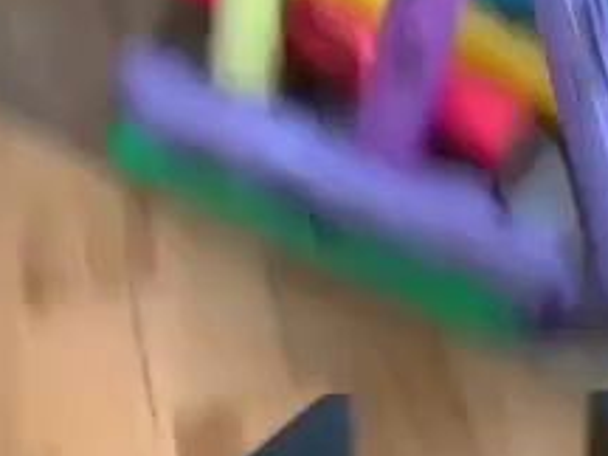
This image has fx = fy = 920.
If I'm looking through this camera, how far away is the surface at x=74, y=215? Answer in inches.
11 in
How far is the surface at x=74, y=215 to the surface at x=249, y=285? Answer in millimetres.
61 mm
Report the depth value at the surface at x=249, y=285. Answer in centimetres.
24 cm
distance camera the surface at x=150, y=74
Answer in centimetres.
23 cm
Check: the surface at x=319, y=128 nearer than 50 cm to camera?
Yes
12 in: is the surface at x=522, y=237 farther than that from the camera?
No
